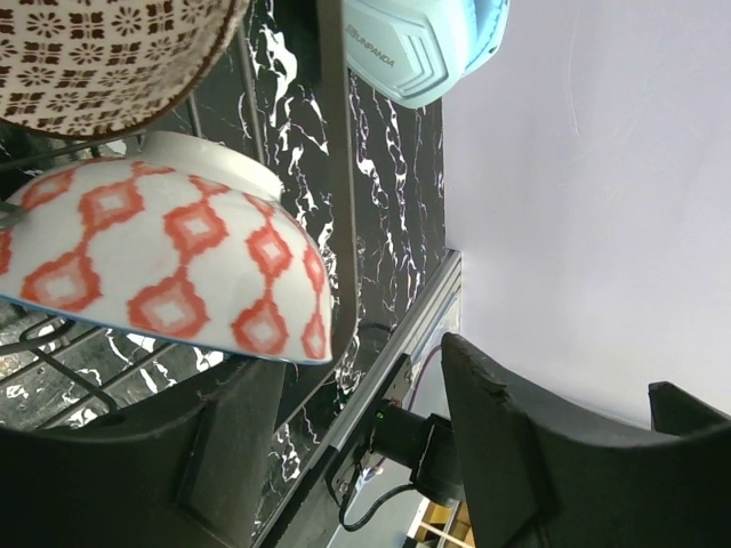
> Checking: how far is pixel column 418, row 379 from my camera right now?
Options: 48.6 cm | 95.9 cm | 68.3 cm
68.3 cm
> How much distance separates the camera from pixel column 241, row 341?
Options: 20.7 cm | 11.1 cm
11.1 cm
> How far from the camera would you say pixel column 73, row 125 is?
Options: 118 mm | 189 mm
118 mm
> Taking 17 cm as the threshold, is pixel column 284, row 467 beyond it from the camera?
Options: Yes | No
Yes
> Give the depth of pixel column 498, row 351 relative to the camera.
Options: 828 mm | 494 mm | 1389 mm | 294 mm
828 mm
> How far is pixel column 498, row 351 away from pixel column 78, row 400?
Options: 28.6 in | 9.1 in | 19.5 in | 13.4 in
28.6 in
